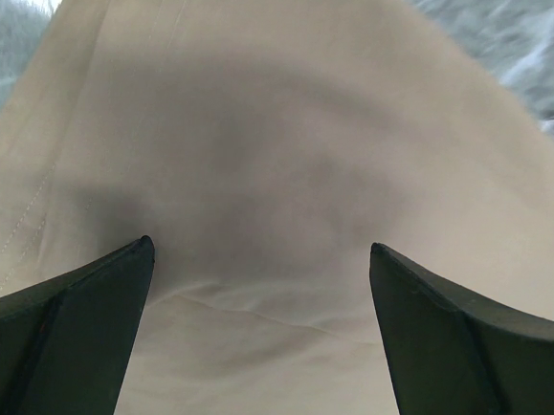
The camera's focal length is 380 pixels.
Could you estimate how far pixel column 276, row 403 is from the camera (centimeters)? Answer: about 21.8 cm
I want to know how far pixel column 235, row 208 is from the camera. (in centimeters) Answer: about 17.0 cm
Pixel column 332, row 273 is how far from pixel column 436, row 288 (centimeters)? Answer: about 10.4 cm
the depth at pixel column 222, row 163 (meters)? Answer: about 0.161 m
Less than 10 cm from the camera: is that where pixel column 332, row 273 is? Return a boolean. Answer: false
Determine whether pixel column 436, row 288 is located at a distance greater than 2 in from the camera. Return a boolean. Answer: true
